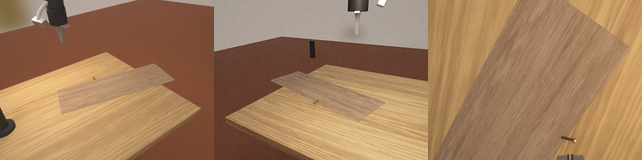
depth of the bolt at x=572, y=140
Answer:
414 mm
What distance separates the surface at x=495, y=61 from the camera?
Answer:
391 mm
More than 700 mm between the camera and the surface at x=604, y=19? Reply YES or NO.
Answer:
NO
Estimate, in the real 3D scene, the distance from the bolt at x=572, y=140 to the surface at x=480, y=151.
Answer:
184 mm
how far is it the surface at x=495, y=61 to the surface at x=571, y=2
Answer:
159 mm
What distance separates the surface at x=571, y=2 from the camera?
Answer:
354 mm
Where along the depth axis is the surface at x=480, y=151, counting from the camera?
Answer:
444 mm
distance from camera to the surface at x=431, y=32?
Answer:
389 mm
